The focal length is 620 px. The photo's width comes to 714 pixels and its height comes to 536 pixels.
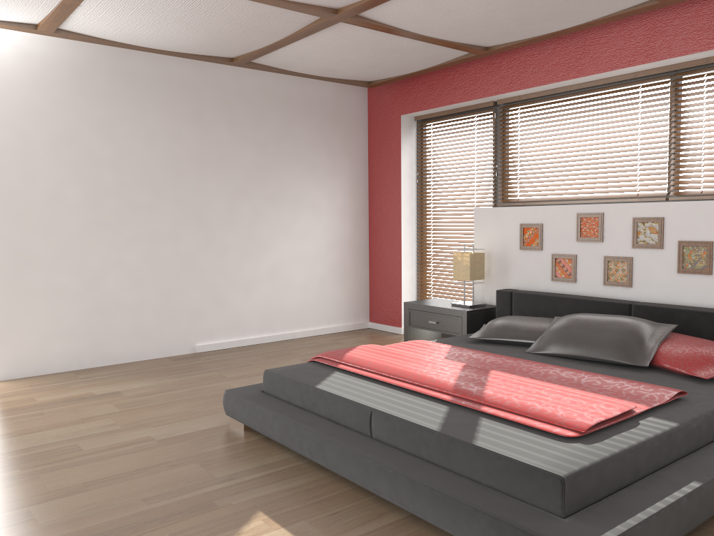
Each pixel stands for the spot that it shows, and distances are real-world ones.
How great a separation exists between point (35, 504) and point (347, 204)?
13.8 ft

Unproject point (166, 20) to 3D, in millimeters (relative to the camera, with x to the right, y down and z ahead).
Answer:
(-1159, -1503, 3759)

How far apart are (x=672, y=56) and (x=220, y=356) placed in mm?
3908

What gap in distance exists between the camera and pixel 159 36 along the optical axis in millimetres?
4080

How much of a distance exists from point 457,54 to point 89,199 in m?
3.02

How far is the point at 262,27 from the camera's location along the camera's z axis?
398 centimetres

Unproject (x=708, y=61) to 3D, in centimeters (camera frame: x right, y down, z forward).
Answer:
(220, -129, 386)

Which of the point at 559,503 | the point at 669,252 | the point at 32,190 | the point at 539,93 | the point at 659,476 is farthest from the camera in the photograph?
the point at 539,93

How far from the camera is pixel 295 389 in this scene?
307cm

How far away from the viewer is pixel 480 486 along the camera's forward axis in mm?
2120

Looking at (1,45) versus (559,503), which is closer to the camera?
(559,503)

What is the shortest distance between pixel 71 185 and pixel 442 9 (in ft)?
9.60

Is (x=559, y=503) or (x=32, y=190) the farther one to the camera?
(x=32, y=190)

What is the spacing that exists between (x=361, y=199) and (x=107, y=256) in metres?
2.55

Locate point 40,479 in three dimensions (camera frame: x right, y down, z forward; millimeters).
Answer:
(-1365, 912, 2664)

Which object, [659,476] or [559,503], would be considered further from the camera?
[659,476]

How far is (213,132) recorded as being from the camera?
5.25m

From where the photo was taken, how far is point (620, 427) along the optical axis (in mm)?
2340

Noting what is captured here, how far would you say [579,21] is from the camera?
3.96 m

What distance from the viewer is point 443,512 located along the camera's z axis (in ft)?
6.80

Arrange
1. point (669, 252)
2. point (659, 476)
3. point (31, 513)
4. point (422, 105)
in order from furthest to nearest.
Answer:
point (422, 105), point (669, 252), point (31, 513), point (659, 476)

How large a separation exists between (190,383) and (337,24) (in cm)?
260

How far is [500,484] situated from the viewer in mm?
2077
